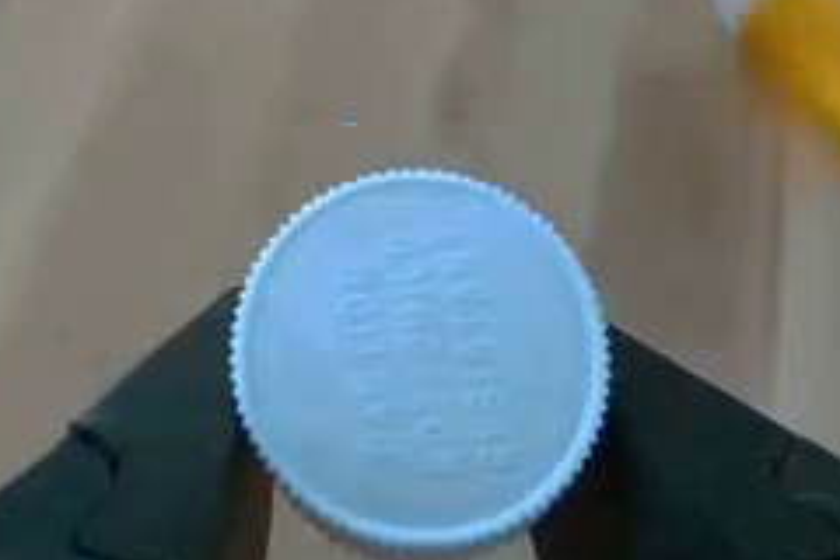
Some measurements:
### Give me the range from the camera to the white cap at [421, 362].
77 mm

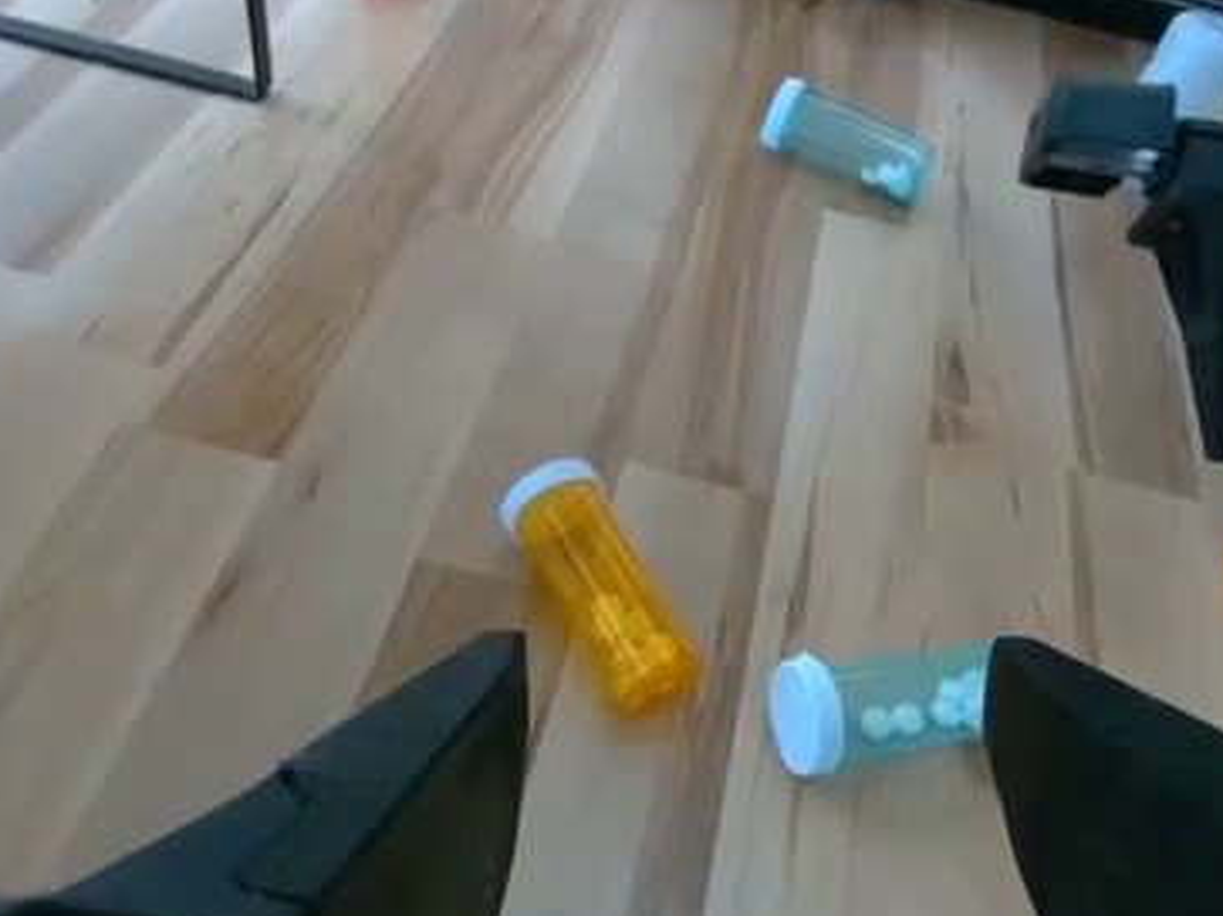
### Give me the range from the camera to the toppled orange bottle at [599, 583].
270 mm

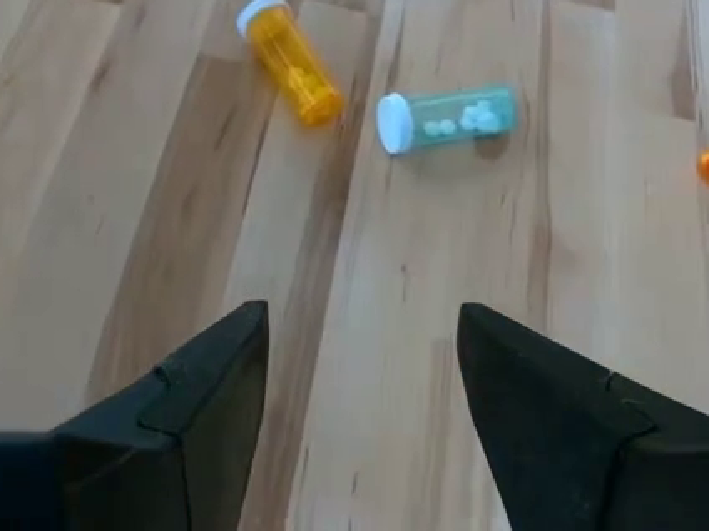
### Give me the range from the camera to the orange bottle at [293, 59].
260 mm

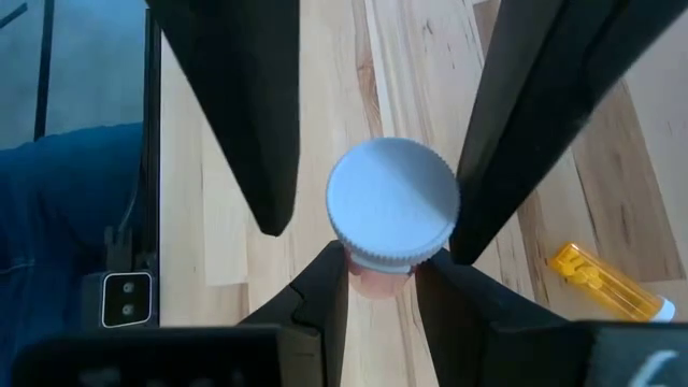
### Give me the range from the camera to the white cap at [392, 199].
69 mm

